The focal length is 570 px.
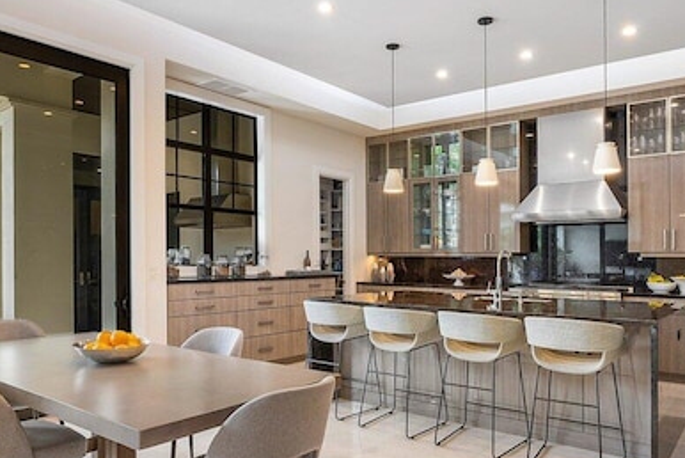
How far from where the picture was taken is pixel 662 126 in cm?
580

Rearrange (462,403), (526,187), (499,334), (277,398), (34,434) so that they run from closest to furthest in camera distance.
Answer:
(277,398) < (34,434) < (499,334) < (462,403) < (526,187)

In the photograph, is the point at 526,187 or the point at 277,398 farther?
the point at 526,187

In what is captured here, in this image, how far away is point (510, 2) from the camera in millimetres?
4495

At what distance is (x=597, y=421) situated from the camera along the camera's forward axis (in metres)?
3.48

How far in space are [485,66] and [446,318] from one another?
333cm

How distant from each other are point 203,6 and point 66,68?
1.16 metres

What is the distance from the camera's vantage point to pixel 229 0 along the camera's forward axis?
14.7 feet

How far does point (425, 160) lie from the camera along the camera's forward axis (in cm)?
760

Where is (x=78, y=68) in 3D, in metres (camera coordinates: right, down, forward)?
(-2.05, -1.24, 4.48)

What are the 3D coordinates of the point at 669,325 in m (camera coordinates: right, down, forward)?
(1.98, 0.59, 3.43)

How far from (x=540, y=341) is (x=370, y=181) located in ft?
16.6

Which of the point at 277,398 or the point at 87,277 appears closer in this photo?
the point at 277,398

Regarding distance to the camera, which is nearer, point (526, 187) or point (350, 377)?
point (350, 377)

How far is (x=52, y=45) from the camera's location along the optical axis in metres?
4.28

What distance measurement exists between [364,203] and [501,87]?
2.40 metres

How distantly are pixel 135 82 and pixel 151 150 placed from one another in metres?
0.56

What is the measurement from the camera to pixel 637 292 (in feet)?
18.8

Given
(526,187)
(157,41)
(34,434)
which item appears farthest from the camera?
(526,187)

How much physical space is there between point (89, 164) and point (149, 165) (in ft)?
1.55

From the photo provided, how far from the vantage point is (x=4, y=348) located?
2822 mm

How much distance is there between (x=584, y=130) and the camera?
6.26 metres

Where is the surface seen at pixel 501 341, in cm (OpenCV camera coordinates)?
(96, 69, 342)
